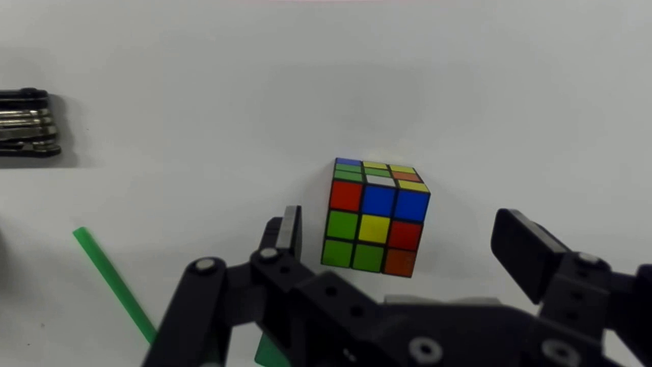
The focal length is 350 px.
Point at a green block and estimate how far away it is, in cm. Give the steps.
Location: (368, 260)
Edges: (354, 256), (381, 260)
Span in the image = √((381 - 354)² + (260 - 256)²) = 27 px
Real span ≈ 1.6 cm
Depth = focal length · real span / span in the image = 350 · 1.6 / 27 = 20.7 cm
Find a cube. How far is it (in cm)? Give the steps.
Location: (379, 200)
Edges: (328, 210), (423, 224)
Span in the image = √((423 - 328)² + (224 - 210)²) = 96 px
Real span ≈ 5.3 cm
Depth = focal length · real span / span in the image = 350 · 5.3 / 96 = 19.3 cm
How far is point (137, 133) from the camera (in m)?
0.244
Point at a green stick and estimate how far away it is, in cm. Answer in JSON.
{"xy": [89, 245], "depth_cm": 26.8}
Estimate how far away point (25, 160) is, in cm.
25.5
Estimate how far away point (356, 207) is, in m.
0.192
